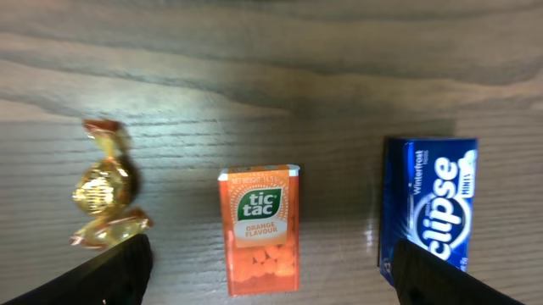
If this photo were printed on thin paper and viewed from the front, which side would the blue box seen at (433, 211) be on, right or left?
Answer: right
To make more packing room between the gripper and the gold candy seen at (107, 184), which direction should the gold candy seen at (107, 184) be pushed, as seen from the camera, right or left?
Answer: left
